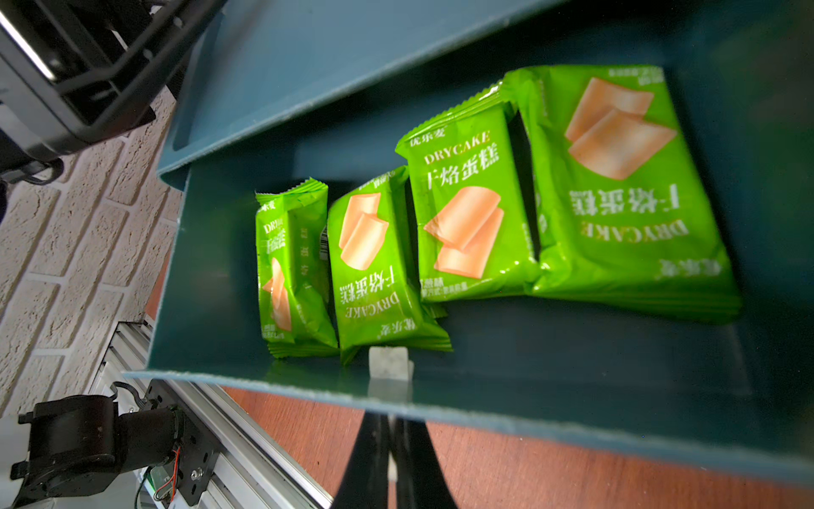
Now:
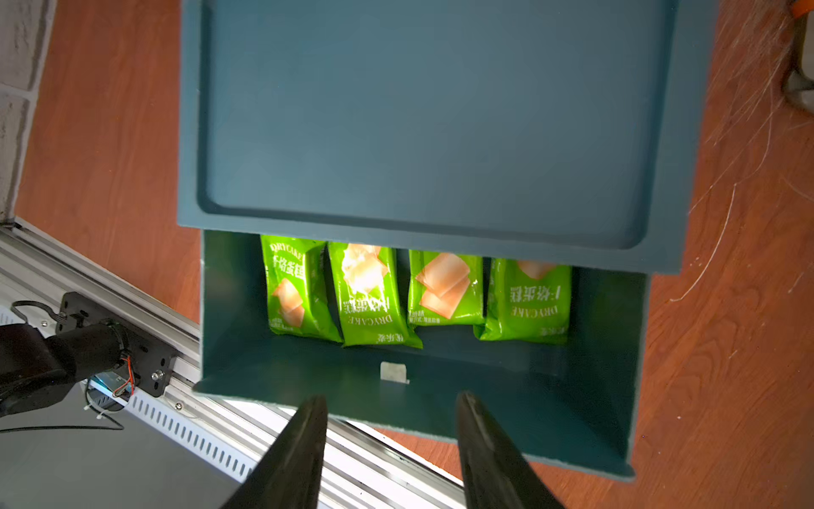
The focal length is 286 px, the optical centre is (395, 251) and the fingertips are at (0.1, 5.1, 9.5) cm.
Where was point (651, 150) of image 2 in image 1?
out of view
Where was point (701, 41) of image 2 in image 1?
out of view
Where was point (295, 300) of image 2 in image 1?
[279, 281]
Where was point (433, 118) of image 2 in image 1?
out of view
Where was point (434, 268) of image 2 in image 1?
[451, 214]
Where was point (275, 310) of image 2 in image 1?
[268, 313]
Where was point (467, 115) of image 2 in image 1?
out of view
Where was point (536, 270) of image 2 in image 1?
[616, 163]
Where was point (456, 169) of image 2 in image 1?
out of view
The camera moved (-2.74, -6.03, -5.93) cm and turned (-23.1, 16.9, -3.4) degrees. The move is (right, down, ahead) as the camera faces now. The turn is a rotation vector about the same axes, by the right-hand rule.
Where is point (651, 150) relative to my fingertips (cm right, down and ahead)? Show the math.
In image 1: out of view, so can't triangulate
Depth by eye ≈ 8.9 cm
Right of the camera ≈ 8.0 cm
Down from the camera ≈ -2.9 cm
From the fingertips = (right, down, depth) - fingertips = (8.0, -2.9, 8.9) - (0.1, 5.1, 9.5) = (7.9, -8.0, -0.6) cm
Between the fingers? no
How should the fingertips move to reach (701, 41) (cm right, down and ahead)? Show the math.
In image 1: out of view, so can't triangulate
Depth by eye ≈ 8.3 cm
Right of the camera ≈ 9.0 cm
Down from the camera ≈ -5.7 cm
From the fingertips = (right, down, depth) - fingertips = (9.0, -5.7, 8.3) - (0.1, 5.1, 9.5) = (8.9, -10.8, -1.2) cm
Between the fingers? no
